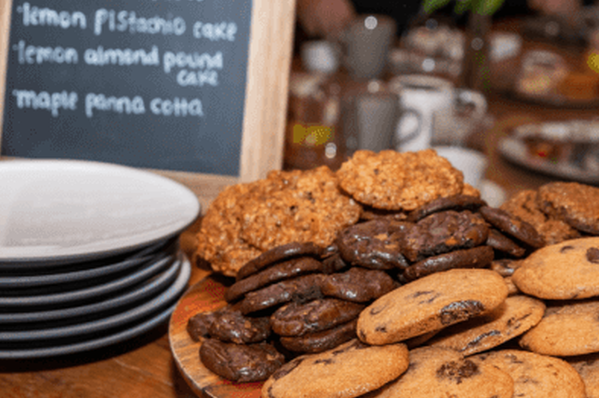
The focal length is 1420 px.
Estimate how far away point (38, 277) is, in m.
0.950
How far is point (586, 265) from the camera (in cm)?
87.4
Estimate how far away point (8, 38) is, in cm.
122.0
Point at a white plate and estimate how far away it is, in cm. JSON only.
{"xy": [19, 211], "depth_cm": 106.1}
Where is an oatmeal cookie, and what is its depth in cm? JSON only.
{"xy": [399, 178], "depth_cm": 98.1}
